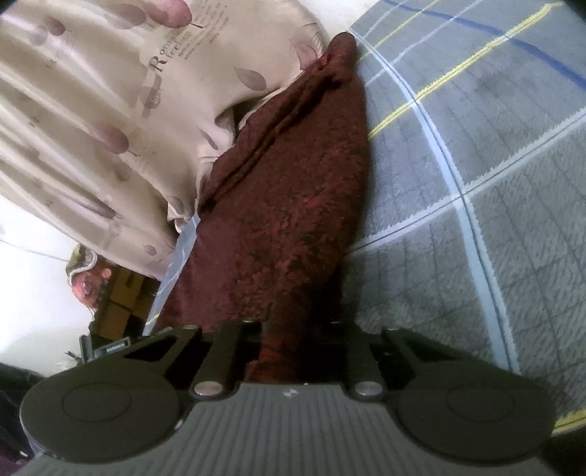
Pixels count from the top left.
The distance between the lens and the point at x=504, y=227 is 9 centimeters.
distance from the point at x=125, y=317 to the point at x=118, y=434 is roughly 151 centimeters
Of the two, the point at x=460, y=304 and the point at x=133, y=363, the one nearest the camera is the point at x=133, y=363.
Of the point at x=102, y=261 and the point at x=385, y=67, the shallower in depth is the point at x=385, y=67.
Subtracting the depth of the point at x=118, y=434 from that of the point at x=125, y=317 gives 119 centimeters.
